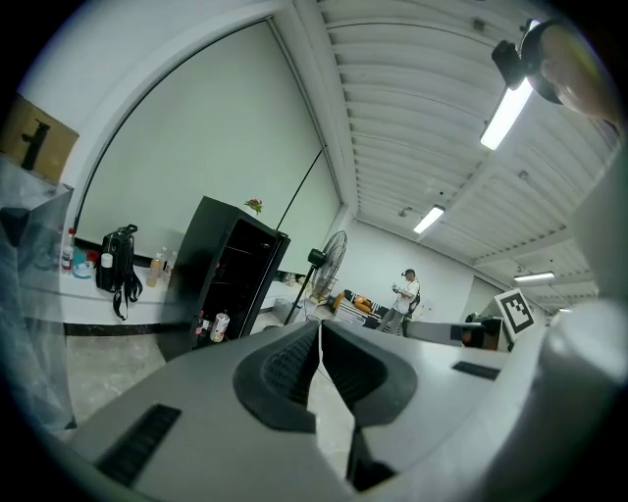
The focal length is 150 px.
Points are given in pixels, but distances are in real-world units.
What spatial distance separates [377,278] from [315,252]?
281.5 cm

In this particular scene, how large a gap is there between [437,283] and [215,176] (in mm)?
4871

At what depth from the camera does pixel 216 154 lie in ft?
2.814

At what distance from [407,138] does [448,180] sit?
924 mm

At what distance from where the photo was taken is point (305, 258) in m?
2.935

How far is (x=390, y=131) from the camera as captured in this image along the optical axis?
154.3cm

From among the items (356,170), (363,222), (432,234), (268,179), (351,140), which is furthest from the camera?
(363,222)

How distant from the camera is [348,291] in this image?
12.654 feet

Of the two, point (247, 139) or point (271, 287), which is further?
point (271, 287)

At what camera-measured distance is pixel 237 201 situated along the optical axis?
1.208 meters

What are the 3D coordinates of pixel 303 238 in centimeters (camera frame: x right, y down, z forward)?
(-23.7, -19.2, 257.2)

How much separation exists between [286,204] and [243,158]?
2.650ft

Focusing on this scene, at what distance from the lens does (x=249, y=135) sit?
1005mm

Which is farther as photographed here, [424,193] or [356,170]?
[356,170]

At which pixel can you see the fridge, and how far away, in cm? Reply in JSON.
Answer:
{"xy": [231, 271], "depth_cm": 92.4}

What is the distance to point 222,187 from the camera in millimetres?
1021

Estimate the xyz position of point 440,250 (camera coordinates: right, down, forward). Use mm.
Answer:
(3328, 23, 3352)

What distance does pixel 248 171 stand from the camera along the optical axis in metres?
1.168
